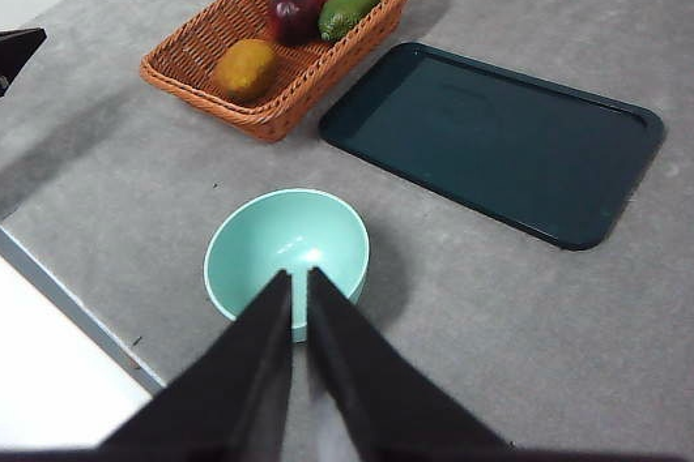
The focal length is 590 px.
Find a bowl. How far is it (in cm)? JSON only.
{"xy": [296, 230], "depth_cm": 46.6}
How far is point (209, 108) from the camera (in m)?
0.551
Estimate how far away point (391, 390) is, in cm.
7.7
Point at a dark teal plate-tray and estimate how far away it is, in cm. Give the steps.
Pixel: (543, 155)
Edges: (365, 74), (631, 190)
Apparent size = √((631 - 365)² + (190 - 74)²) = 290 px
Actual size ≈ 26.7 cm
Depth = focal length × actual size / apparent size = 590 × 26.7 / 290 = 54.3 cm
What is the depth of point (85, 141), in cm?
63.8
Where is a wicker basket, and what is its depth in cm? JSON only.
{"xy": [179, 64], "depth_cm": 64.1}
